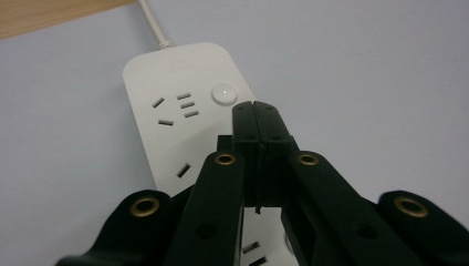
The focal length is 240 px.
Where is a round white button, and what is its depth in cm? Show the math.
Position in the image: (223, 93)
Opposite edges: (211, 94), (236, 94)
Span in pixels = 236 − 211 = 25 px
True span ≈ 1.4 cm
Distance from the camera = focal length × true span ÷ span in pixels = 240 × 1.4 ÷ 25 = 13.4 cm
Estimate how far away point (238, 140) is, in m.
0.082
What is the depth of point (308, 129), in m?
0.179
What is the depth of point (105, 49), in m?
0.188
